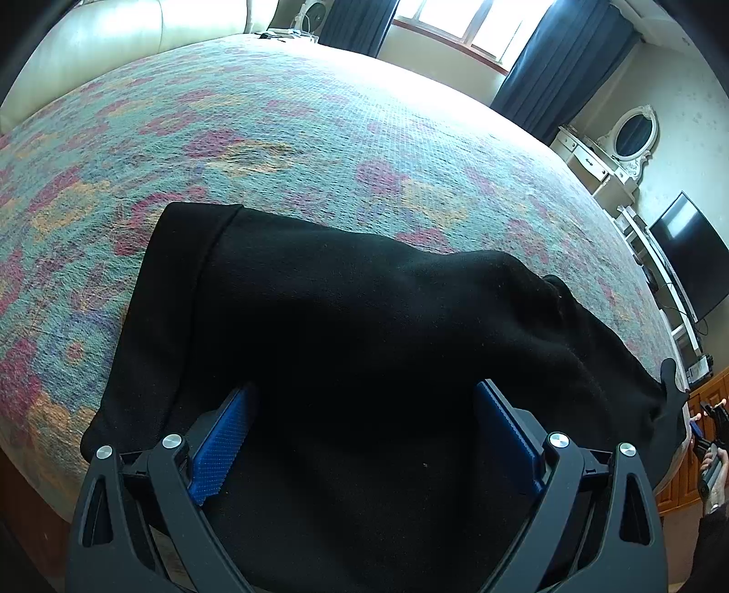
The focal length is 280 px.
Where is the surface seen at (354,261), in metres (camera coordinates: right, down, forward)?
(-0.004, -0.019, 0.123)

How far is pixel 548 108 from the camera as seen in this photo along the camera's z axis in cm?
193.6

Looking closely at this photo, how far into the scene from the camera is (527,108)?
6.636 ft

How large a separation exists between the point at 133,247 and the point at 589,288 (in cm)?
51.3

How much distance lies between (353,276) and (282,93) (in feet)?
1.22

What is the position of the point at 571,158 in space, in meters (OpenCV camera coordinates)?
(2.020, -1.422, 1.882)

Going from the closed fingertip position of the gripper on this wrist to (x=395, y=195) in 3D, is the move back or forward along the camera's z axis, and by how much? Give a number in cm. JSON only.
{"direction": "forward", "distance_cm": 10.7}

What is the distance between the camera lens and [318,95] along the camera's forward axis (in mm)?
342

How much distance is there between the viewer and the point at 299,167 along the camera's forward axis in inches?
8.43

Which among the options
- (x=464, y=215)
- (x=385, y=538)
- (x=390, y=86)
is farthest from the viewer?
(x=390, y=86)

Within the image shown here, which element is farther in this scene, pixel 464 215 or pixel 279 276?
pixel 464 215

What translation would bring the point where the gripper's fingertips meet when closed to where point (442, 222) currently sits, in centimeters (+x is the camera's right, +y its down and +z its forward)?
(7.1, -10.9, 11.0)

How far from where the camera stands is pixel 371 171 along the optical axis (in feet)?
0.81

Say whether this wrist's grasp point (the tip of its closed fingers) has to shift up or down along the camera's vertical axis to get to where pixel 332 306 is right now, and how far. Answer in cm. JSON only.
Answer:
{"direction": "up", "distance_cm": 3.4}

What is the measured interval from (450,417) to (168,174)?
0.819 ft

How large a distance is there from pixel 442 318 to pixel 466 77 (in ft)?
10.40

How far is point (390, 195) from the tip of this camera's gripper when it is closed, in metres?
0.17

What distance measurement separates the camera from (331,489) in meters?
0.09

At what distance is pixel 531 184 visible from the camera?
0.44 metres

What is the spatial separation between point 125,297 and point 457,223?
10.58 inches

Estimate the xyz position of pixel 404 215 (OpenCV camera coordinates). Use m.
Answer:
(0.034, -0.074, 0.225)

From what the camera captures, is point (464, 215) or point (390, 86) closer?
point (464, 215)

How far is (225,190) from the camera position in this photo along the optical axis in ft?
0.57

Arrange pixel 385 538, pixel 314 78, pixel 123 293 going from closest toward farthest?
pixel 385 538 → pixel 123 293 → pixel 314 78

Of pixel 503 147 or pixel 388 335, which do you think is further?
pixel 503 147

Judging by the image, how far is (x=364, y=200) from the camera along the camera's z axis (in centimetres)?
21.7

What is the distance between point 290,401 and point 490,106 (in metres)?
3.28
